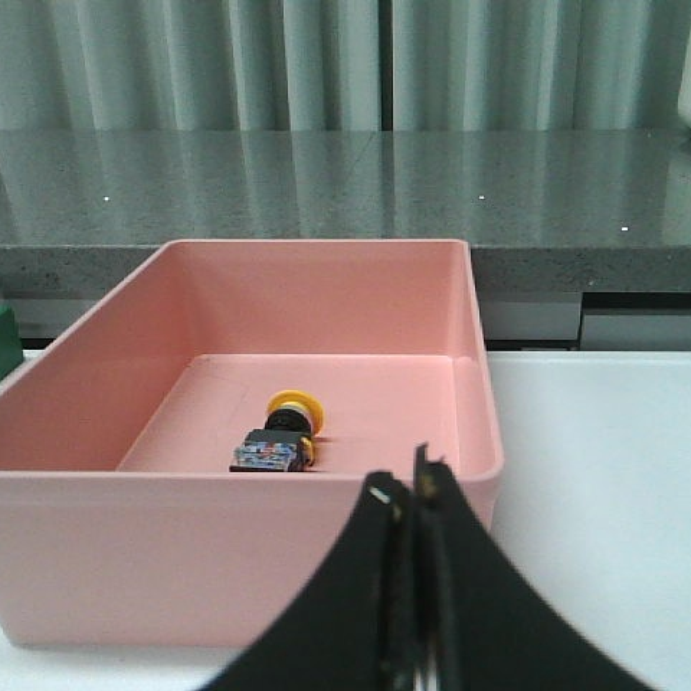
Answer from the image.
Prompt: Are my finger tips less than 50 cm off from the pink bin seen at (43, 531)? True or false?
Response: true

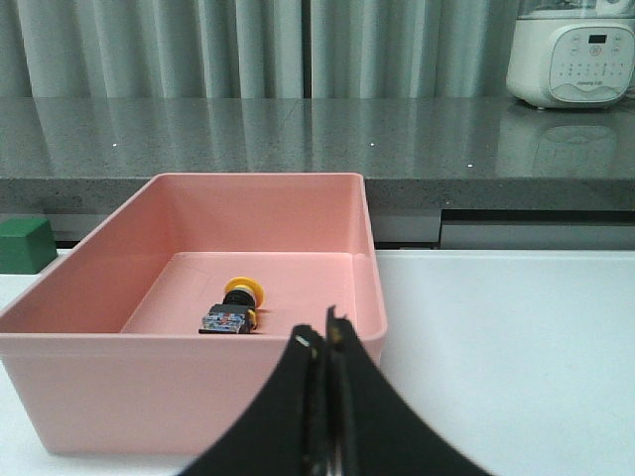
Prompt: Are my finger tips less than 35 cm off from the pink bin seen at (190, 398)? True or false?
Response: true

